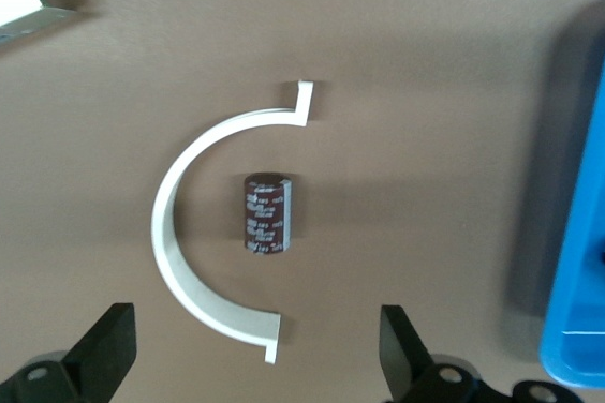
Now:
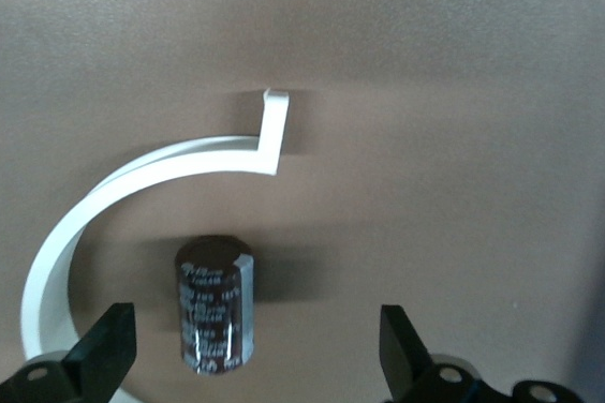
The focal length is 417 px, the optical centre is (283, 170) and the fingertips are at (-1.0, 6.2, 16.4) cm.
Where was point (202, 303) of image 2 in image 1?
[261, 205]
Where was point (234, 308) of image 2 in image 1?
[279, 209]
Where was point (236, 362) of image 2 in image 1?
[279, 248]
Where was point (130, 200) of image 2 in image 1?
[215, 149]
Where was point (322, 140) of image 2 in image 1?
[333, 111]
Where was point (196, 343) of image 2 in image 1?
[256, 233]
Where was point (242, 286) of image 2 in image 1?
[285, 196]
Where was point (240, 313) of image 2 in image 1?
[283, 214]
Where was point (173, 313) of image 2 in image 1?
[238, 224]
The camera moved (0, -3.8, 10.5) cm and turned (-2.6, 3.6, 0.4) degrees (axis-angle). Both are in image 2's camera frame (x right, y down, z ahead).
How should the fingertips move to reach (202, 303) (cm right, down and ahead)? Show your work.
Match in image 1: (261, 205)
Lens distortion: small
Without the rotation = (261, 205) rotated by (2.6, -3.6, -0.4) degrees = (235, 186)
Parallax in y = 186 − 303 = -117 px
Pixels from centre = 186 − 170 = 16 px
Depth = (focal length × move down − pixels from centre × move ahead) ÷ parallax = (417 × (-3.8) − 16 × 10.5) ÷ (-117) = (-1584.6 − 168) ÷ (-117) = -1752.6 ÷ (-117) = 15.0 cm
Right of the camera = (x − centre x) × depth ÷ focal length = (202 − 283) × 15.0 ÷ 417 = -2.9 cm
Down from the camera = (y − centre y) × depth ÷ focal length = (303 − 170) × 15.0 ÷ 417 = 4.8 cm
Offset = (right, down, depth) − fingertips = (-2.9, 4.8, 15.0) − (-1.0, 6.2, 16.4) = (-1.9, -1.4, -1.4) cm
Between the fingers? maybe
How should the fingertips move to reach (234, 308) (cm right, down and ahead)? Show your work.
Match in image 1: (279, 209)
Lens distortion: small
Without the rotation = (279, 209) rotated by (2.6, -3.6, -0.4) degrees = (253, 190)
Parallax in y = 190 − 308 = -118 px
Pixels from centre = 190 − 170 = 20 px
Depth = (focal length × move down − pixels from centre × move ahead) ÷ parallax = (417 × (-3.8) − 20 × 10.5) ÷ (-118) = (-1584.6 − 210) ÷ (-118) = -1794.6 ÷ (-118) = 15.2 cm
Right of the camera = (x − centre x) × depth ÷ focal length = (234 − 283) × 15.2 ÷ 417 = -1.8 cm
Down from the camera = (y − centre y) × depth ÷ focal length = (308 − 170) × 15.2 ÷ 417 = 5.0 cm
Offset = (right, down, depth) − fingertips = (-1.8, 5.0, 15.2) − (-1.0, 6.2, 16.4) = (-0.8, -1.2, -1.2) cm
Between the fingers? maybe
